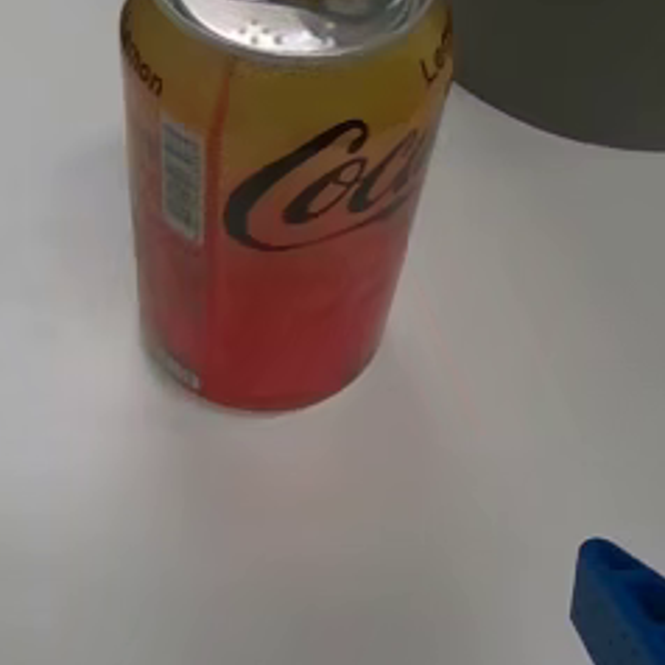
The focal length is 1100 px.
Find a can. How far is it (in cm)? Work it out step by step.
Position in the image: (283, 174)
Edges: (129, 151), (435, 129)
Size in pixels = sqrt((435 - 129)^2 + (151 - 129)^2) = 307 px
True size: about 6.1 cm
Distance from the camera = focal length * true size / size in pixels = 1100 * 6.1 / 307 = 21.9 cm
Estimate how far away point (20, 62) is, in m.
0.355
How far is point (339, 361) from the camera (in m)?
0.267
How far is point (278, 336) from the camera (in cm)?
24.6
